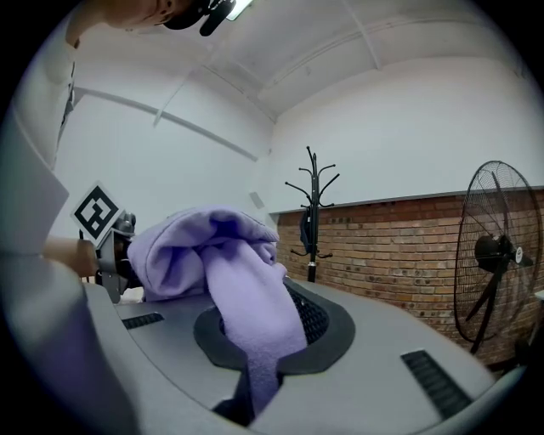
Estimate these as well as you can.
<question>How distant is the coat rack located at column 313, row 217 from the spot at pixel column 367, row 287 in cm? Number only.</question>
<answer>71.2</answer>
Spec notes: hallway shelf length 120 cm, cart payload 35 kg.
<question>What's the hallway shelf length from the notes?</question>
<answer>The hallway shelf is 120 cm long.</answer>
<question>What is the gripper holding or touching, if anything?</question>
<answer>A light purple cloth</answer>
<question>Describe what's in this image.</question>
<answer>A fisheye wrist view of a purple piece of fabric over a grey surface, with a black coat stand, a large black fan and a part-brick, part-white wall behind.</answer>
